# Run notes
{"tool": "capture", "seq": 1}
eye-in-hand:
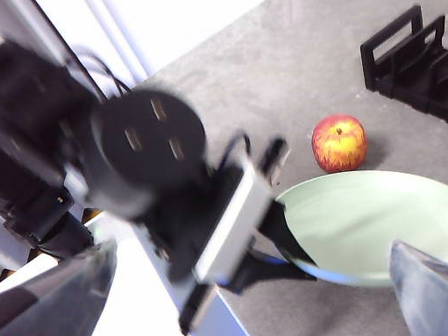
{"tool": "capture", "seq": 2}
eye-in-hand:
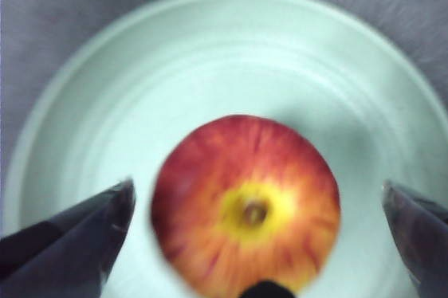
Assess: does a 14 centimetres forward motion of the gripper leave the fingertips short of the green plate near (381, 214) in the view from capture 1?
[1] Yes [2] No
1
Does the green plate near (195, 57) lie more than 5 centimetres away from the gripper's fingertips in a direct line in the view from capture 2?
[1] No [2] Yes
2
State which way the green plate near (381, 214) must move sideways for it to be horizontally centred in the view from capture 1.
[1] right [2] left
2
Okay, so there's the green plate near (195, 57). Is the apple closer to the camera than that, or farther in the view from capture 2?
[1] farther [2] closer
2
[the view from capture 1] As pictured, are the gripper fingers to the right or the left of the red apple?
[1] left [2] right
1
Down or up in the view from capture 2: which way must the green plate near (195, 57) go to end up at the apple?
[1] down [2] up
1
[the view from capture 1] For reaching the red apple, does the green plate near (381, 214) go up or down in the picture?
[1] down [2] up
2
